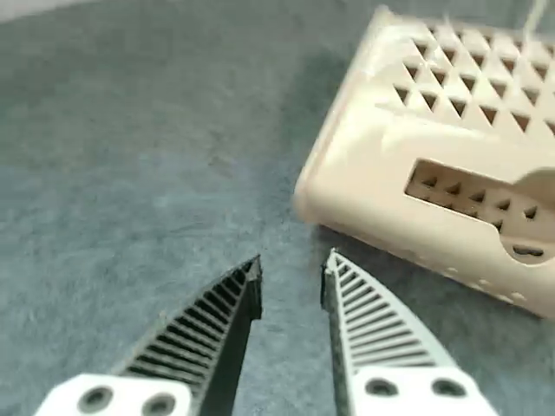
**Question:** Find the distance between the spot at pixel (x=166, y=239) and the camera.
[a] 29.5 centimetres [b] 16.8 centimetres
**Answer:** [a] 29.5 centimetres

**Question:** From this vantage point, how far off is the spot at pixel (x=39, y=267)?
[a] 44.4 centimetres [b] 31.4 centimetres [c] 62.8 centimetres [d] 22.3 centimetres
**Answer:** [b] 31.4 centimetres

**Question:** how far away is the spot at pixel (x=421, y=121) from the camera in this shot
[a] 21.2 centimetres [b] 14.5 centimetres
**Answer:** [a] 21.2 centimetres

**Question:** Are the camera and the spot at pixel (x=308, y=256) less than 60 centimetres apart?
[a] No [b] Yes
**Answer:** [b] Yes

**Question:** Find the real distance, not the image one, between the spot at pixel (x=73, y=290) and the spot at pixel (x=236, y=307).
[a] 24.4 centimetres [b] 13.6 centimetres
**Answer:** [a] 24.4 centimetres

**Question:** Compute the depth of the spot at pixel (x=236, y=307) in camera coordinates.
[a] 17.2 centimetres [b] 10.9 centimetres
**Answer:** [b] 10.9 centimetres

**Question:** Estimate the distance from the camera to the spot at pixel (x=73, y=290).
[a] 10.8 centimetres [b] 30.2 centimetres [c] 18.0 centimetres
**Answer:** [b] 30.2 centimetres

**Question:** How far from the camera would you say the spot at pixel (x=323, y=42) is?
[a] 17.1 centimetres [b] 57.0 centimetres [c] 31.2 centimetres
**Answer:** [c] 31.2 centimetres

